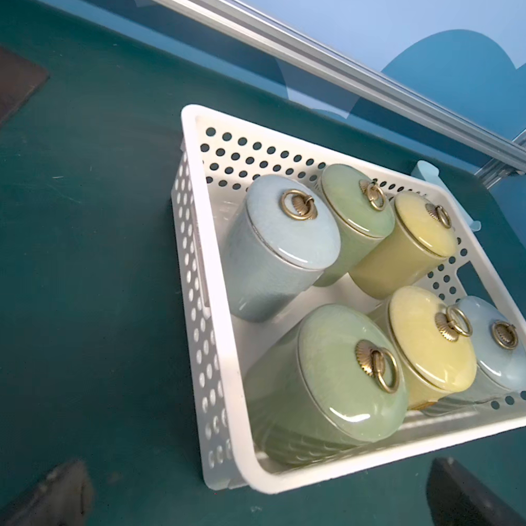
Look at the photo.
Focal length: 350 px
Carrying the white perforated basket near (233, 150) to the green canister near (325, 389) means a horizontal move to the right in the frame.
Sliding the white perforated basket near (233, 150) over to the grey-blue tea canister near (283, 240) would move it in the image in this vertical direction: down.
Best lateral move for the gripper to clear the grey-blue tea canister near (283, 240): left.
